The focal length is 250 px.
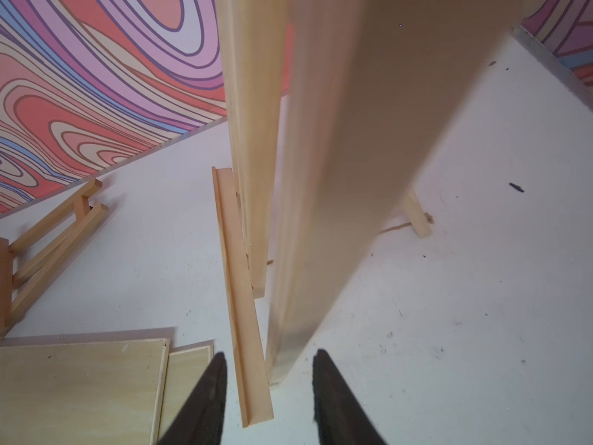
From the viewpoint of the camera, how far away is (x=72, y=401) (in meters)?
0.299

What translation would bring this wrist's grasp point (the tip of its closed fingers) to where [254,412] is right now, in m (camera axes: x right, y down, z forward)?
(-0.023, 0.079, 0.086)

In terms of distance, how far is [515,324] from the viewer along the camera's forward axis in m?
0.234

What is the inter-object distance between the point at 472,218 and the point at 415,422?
0.623ft

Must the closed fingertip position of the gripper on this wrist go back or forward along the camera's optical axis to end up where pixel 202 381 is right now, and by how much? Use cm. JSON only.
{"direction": "back", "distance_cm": 2.0}

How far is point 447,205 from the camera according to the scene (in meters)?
0.290

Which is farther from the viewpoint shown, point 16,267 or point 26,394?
point 16,267

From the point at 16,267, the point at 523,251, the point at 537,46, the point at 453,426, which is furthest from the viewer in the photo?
the point at 16,267

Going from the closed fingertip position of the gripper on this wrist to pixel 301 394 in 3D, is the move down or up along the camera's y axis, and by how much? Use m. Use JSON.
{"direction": "down", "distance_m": 0.109}

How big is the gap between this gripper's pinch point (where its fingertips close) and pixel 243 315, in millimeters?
124

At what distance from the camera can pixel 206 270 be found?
33.3 cm

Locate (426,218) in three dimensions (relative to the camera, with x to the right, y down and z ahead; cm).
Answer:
(14.1, -0.4, 29.0)

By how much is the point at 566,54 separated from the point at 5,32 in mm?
761

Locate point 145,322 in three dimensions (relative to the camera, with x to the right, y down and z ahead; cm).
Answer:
(-20.9, 12.9, 32.5)

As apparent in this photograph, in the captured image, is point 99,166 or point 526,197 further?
point 99,166

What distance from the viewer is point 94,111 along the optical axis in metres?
0.417

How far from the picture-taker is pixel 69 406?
0.976 ft

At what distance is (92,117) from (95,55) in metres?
0.117

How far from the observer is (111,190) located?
0.456 metres

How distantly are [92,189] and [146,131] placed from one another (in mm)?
144

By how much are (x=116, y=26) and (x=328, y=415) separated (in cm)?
48.7

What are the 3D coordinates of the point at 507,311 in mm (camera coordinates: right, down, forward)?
(185, 73, 239)

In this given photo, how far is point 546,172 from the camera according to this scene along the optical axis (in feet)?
0.917

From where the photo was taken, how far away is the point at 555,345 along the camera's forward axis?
0.223 metres

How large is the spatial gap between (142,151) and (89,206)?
14.8 centimetres

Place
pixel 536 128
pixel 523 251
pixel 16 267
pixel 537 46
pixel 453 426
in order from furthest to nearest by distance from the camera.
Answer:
1. pixel 16 267
2. pixel 537 46
3. pixel 536 128
4. pixel 523 251
5. pixel 453 426

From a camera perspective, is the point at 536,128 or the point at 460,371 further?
the point at 536,128
